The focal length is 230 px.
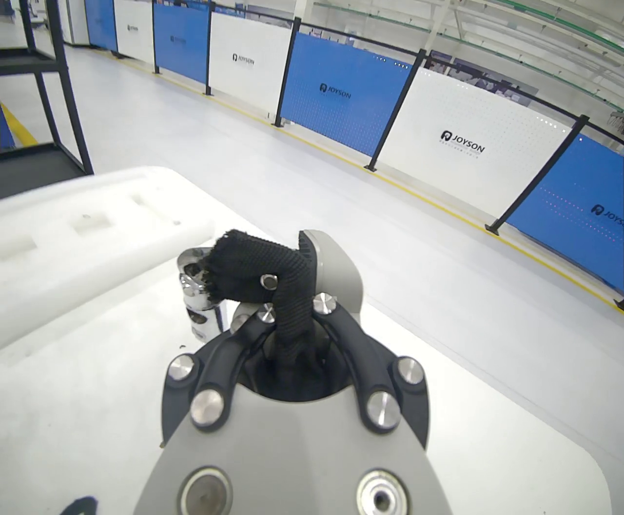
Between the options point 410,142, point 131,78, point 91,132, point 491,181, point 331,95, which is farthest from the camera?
point 131,78

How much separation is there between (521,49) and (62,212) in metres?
4.883

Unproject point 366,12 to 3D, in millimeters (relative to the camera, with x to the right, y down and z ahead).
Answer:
(1035, -3664, 3296)

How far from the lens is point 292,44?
8.729 feet

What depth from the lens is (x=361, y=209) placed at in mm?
1961

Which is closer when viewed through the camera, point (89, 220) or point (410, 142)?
point (89, 220)

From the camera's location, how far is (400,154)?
2.506 m

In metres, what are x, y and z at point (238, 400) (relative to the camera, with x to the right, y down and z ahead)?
(-0.017, 0.040, 0.063)

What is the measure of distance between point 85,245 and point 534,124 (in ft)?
9.506

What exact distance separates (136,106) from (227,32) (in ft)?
5.079

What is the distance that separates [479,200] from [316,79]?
2278 millimetres

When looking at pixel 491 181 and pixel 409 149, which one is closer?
pixel 491 181

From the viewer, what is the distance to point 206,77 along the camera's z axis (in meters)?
3.293

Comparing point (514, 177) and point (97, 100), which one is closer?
point (514, 177)

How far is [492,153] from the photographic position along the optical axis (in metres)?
2.025

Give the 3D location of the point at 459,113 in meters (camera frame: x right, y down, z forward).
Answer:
(1.487, -1.275, 2.034)

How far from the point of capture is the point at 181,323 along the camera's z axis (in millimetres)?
293

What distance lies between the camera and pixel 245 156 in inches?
87.38

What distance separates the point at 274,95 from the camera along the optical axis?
304.1cm

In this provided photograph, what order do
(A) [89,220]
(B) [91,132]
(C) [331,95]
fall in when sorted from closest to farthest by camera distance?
(A) [89,220], (B) [91,132], (C) [331,95]

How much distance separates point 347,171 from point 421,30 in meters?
2.637

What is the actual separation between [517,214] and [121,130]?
3.815 m

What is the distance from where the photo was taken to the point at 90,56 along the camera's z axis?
398.5 centimetres
